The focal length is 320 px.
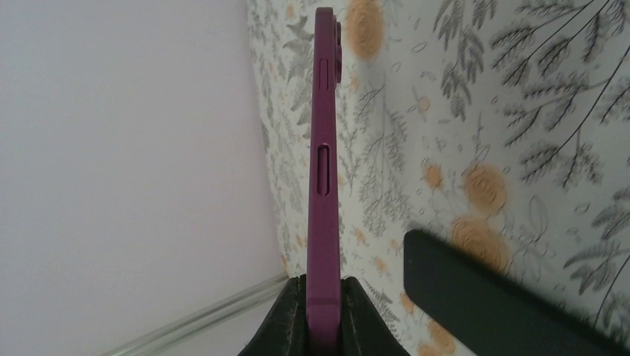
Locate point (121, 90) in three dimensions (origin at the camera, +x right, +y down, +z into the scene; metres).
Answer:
(-0.248, -0.111, 0.406)

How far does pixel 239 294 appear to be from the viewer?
65.6 cm

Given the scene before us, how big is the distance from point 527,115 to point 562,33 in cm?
3.7

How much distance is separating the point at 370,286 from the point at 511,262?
0.610 feet

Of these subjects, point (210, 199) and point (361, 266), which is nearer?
point (361, 266)

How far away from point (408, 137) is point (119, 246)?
0.472 m

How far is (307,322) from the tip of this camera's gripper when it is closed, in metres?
0.025

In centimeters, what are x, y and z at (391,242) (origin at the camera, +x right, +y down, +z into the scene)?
(6.7, 5.9, 28.7)

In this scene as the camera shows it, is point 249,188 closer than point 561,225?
No

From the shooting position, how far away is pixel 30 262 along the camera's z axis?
0.439 meters

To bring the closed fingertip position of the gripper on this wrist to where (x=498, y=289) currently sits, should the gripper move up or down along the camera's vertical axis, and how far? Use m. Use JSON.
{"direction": "down", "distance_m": 0.032}

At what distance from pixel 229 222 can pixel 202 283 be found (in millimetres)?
137

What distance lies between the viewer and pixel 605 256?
0.463ft

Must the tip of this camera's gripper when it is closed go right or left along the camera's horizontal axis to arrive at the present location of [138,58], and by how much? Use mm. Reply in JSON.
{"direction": "left", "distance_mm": 225}

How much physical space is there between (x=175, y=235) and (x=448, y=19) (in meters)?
0.504

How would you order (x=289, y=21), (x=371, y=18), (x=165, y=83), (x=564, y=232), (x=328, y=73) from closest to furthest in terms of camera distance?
(x=328, y=73) → (x=564, y=232) → (x=371, y=18) → (x=289, y=21) → (x=165, y=83)

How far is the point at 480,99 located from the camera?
17.2cm

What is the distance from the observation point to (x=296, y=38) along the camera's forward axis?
33.0 centimetres

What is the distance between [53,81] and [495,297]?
0.485 metres

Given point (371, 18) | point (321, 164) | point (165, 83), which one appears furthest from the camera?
point (165, 83)

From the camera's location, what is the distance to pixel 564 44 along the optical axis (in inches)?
5.18

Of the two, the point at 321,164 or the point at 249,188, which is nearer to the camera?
the point at 321,164

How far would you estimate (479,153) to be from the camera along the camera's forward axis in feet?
0.596

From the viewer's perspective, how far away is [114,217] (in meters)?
0.467

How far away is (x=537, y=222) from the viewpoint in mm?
164

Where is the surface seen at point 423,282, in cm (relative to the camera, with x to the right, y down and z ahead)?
(8.3, 8.2, 24.8)

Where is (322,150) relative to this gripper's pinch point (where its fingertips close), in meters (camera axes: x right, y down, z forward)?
(0.000, -0.042, 0.001)
